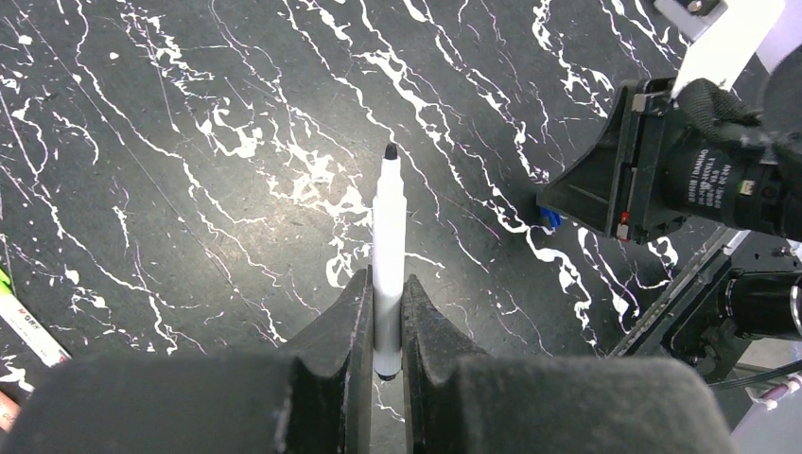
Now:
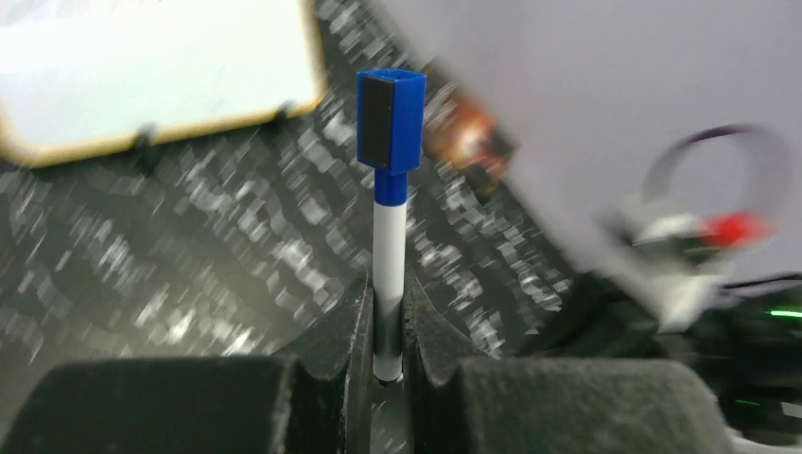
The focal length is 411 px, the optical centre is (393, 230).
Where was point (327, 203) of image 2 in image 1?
[432, 2]
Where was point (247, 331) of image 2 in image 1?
[326, 158]
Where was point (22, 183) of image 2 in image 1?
out of view
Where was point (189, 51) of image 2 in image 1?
out of view
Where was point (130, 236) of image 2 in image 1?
[184, 34]
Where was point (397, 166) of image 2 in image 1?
moved
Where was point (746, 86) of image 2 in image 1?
out of view
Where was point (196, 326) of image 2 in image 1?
[266, 147]
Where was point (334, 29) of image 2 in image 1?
out of view
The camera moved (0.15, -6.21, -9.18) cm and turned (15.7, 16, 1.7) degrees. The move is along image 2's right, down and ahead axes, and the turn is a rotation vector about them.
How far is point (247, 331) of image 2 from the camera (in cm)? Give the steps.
Match in image 1: (326, 158)
Lens distortion: small
With the camera's turn undone = (326, 158) rotated by (-15.7, -16, -1.7) degrees = (199, 275)
Disparity in y = 275 - 331 = -56 px
Pixels from centre = 275 - 230 = 45 px
Depth = (focal length * move down - pixels from centre * move ahead) / disparity = (411 * (-6.21) - 45 * (-9.18)) / (-56) = (-2552.31 - (-413.1)) / (-56) = -2139.21 / (-56) = 38.2 cm
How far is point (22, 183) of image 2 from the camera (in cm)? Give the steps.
Match in image 1: out of view, so can't triangulate
Estimated depth ~ 32.3 cm
